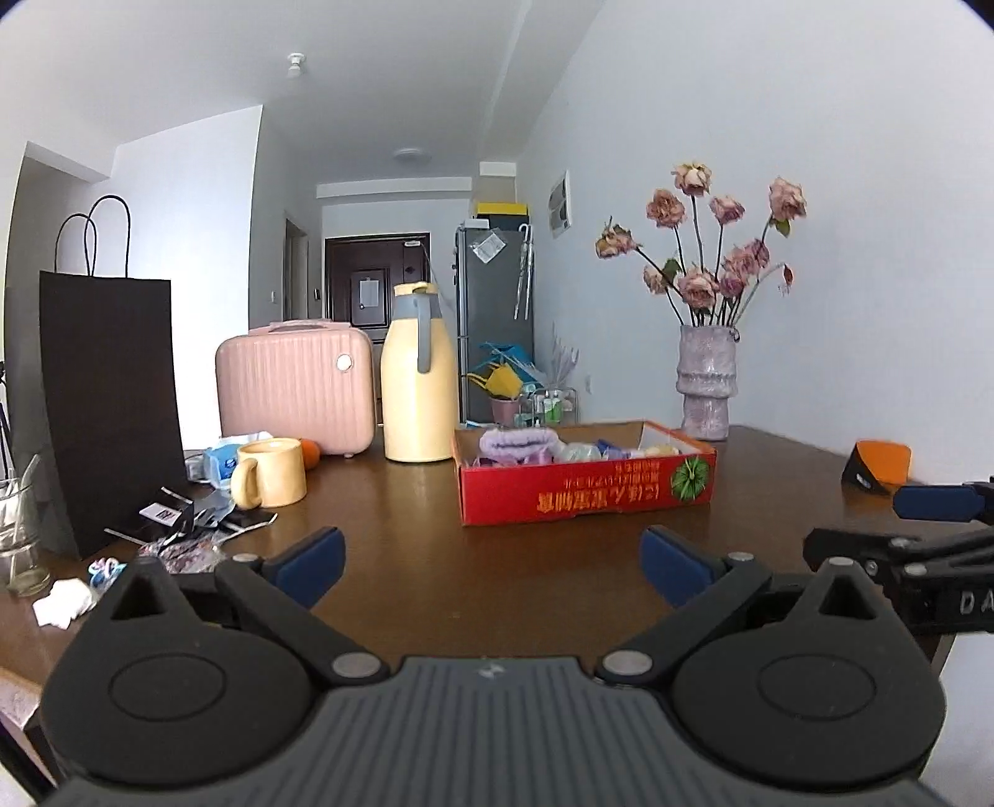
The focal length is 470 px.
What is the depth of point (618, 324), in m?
1.932
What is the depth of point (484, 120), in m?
3.098
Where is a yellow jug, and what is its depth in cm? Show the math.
Position in the image: (419, 374)
Edges: (381, 373), (457, 371)
Apparent size = √((457 − 381)² + (373 − 371)²) = 76 px
Physical size ≈ 13.5 cm
Distance = focal length × physical size / apparent size = 470 × 13.5 / 76 = 83.5 cm
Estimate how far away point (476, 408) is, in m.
3.539
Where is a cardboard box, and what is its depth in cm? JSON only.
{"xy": [553, 491], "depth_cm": 52.4}
